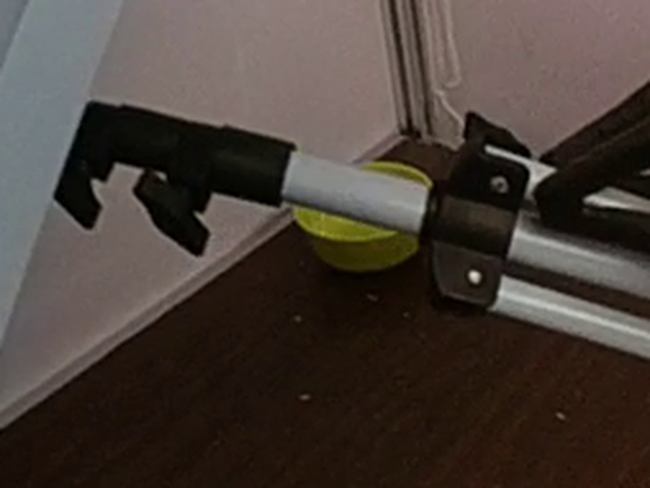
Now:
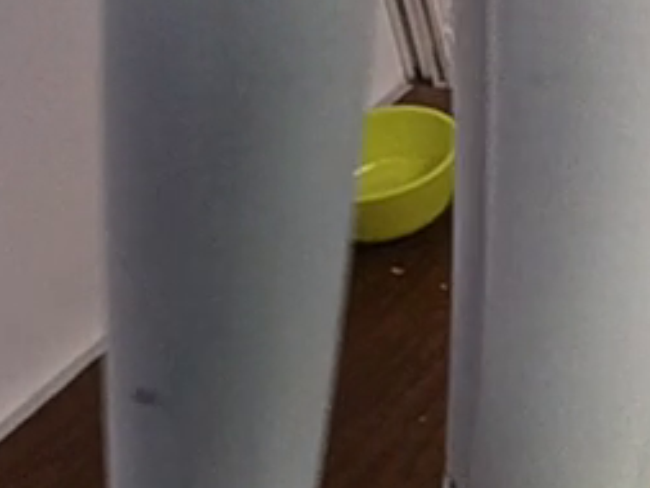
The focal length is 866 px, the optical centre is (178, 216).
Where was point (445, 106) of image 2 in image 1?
[425, 163]
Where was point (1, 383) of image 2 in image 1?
[43, 348]
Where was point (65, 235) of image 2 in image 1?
[109, 233]
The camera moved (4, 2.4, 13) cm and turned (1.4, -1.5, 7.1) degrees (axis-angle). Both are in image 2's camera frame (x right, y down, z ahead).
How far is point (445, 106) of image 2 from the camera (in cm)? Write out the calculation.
In image 1: (425, 163)
Lens distortion: too large to triangulate
Depth: about 66.5 cm
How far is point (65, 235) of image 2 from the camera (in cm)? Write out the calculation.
In image 1: (109, 233)
Lens distortion: small
Without the rotation = (109, 233) rotated by (-1.4, 1.5, -7.1) degrees = (136, 261)
Parallax in x = 136 - 65 = 71 px
Pixels from centre = 136 - 178 = -42 px
Depth = (focal length * move right - pixels from centre * move ahead) / parallax = (866 * 4 - (-42) * 13) / 71 = (3464 - (-546)) / 71 = 4010 / 71 = 56.5 cm
